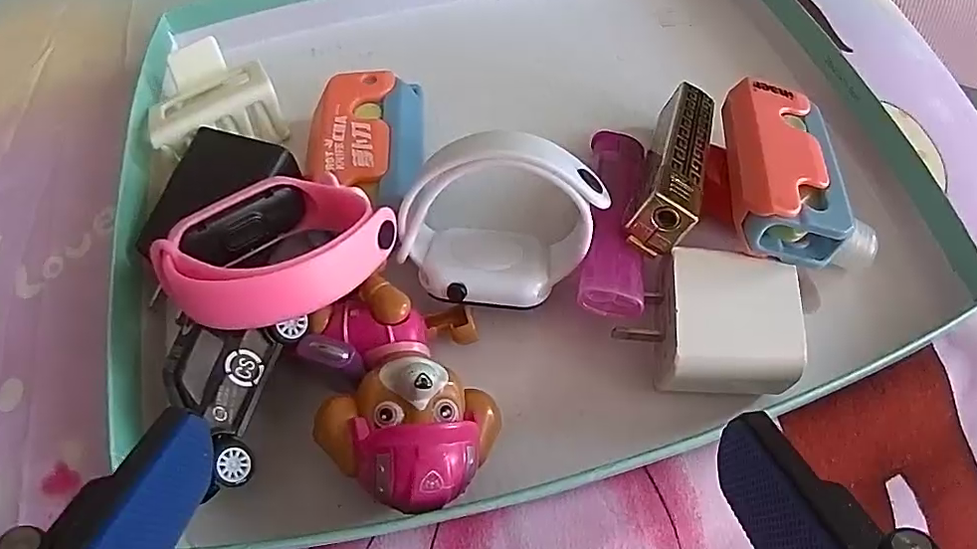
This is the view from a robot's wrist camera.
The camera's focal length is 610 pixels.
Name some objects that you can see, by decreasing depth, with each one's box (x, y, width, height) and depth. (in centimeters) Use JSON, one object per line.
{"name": "orange and blue toy", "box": [305, 70, 120, 139], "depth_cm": 21.2}
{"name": "white smart wristband", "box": [396, 130, 215, 178], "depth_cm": 17.9}
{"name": "purple plastic tube", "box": [577, 130, 69, 188], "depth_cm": 16.9}
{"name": "pink dog toy figure", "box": [296, 274, 182, 107], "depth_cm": 16.7}
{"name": "white power adapter", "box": [613, 246, 193, 150], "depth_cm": 16.1}
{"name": "orange and blue toy", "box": [722, 78, 137, 191], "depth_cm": 15.9}
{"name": "black toy car", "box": [164, 315, 145, 183], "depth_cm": 15.2}
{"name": "pink smart wristband", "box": [149, 177, 248, 153], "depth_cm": 14.3}
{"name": "pink dog toy figure", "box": [312, 355, 189, 159], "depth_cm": 13.8}

